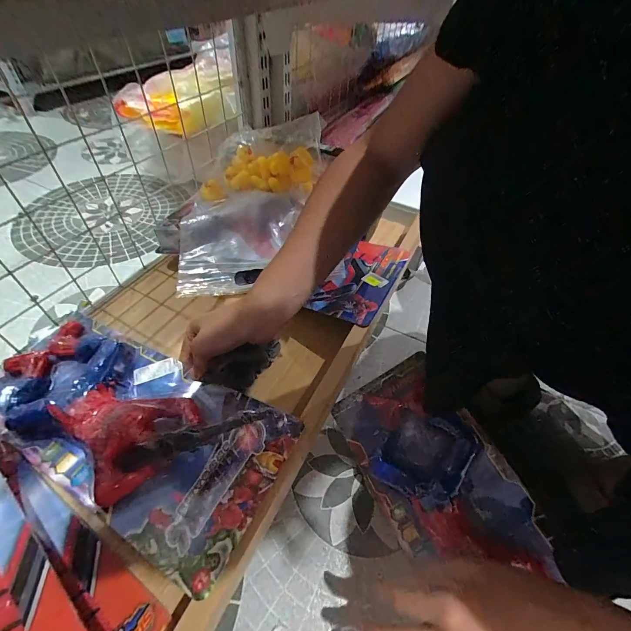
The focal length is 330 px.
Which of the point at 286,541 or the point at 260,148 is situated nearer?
the point at 286,541

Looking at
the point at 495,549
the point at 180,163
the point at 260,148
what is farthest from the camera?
the point at 180,163

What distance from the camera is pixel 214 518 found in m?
0.269

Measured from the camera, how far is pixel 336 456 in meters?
0.450

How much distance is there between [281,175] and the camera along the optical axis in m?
0.492

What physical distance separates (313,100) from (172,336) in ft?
2.475

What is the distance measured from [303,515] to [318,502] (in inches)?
0.89

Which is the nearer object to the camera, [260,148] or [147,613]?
[147,613]

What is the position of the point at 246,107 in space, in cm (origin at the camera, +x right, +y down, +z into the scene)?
(-14.3, -43.5, 68.4)

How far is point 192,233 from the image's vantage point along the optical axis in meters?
0.453

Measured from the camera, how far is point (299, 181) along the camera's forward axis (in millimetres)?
485

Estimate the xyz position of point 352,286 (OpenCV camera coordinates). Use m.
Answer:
(0.052, -0.040, 0.461)

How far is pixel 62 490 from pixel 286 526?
0.773 feet

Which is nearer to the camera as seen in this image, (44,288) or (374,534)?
(374,534)

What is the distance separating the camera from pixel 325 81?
0.838 meters

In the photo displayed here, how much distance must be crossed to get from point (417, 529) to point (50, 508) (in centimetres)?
37.6

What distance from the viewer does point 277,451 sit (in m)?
0.302

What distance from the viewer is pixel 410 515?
15.40 inches

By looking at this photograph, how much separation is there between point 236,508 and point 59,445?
0.672 ft

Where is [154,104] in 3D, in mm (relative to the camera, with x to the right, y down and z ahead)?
(-352, -462, 717)

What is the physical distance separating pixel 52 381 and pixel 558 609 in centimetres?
51.8

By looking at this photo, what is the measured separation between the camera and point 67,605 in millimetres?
213

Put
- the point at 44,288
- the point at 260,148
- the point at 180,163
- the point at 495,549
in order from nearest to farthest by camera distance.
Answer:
the point at 495,549
the point at 260,148
the point at 44,288
the point at 180,163
